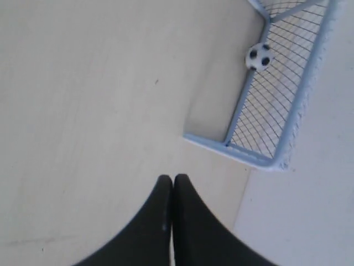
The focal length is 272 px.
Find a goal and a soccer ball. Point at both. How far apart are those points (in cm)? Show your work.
Goal: at (232, 150), depth: about 29.1 cm
Soccer ball: at (258, 57), depth: about 38.1 cm
Offset across the image: about 13.2 cm
Depth offset = 38.1 - 29.1 = 9.0 cm
Straight-line distance = sqrt(offset across the image^2 + depth offset^2) = sqrt(13.2^2 + 9.0^2) = 16.0 cm
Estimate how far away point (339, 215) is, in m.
0.359
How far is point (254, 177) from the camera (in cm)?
46.0
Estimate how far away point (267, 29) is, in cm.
39.1
